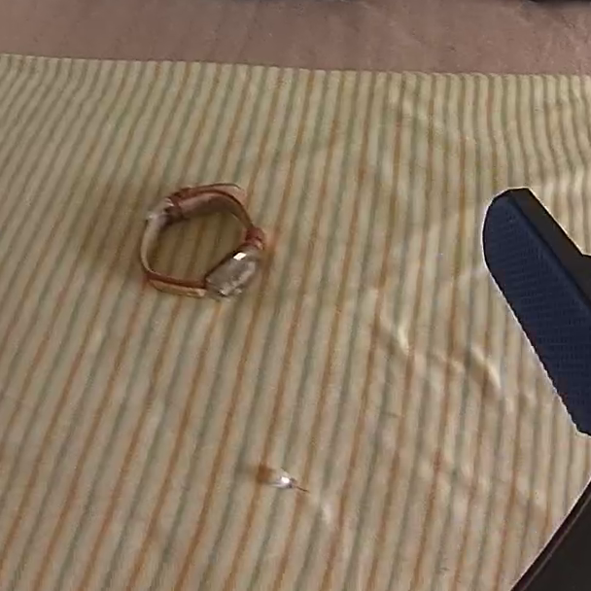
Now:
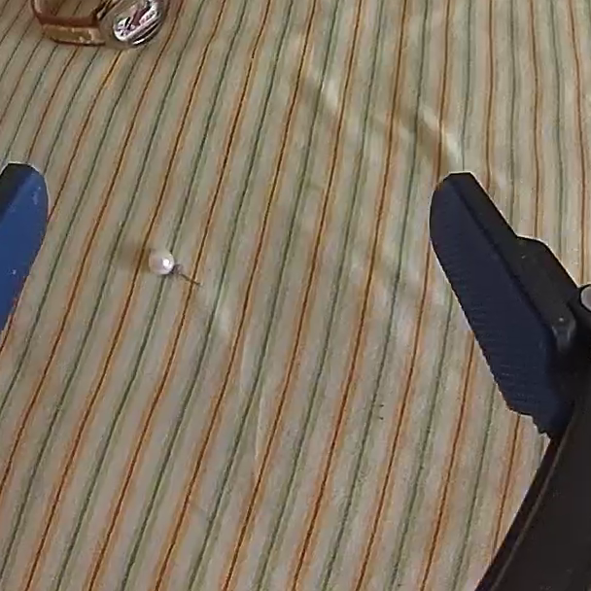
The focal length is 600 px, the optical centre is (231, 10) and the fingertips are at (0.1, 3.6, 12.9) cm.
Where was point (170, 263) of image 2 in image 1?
[286, 479]
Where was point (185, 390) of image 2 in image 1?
[302, 565]
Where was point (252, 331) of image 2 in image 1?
[350, 521]
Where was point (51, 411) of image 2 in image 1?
[196, 586]
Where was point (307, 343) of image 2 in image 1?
[391, 525]
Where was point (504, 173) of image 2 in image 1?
[532, 390]
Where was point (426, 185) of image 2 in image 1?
[475, 402]
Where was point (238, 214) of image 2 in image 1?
[335, 438]
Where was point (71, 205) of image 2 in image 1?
[197, 433]
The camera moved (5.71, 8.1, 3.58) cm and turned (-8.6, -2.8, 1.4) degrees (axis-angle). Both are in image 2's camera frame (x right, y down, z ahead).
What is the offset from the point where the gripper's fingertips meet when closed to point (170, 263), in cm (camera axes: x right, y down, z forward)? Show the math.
In image 1: (286, 479)
Lens distortion: too large to triangulate
Depth by eye ~ 18.1 cm
Right of the camera ~ -2.0 cm
Down from the camera ~ 8.2 cm
From the fingertips = (right, down, depth) - fingertips = (-2.0, 8.2, 18.1) - (0.1, 3.6, 12.9) = (-2.1, 4.6, 5.2) cm
Would the fingertips close on that exact spot? no
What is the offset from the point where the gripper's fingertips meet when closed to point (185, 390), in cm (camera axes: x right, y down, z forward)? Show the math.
In image 1: (302, 565)
Lens distortion: too large to triangulate
Depth by eye ~ 15.7 cm
Right of the camera ~ -1.4 cm
Down from the camera ~ 11.7 cm
From the fingertips = (right, down, depth) - fingertips = (-1.4, 11.7, 15.7) - (0.1, 3.6, 12.9) = (-1.5, 8.1, 2.8) cm
Would the fingertips close on that exact spot? no
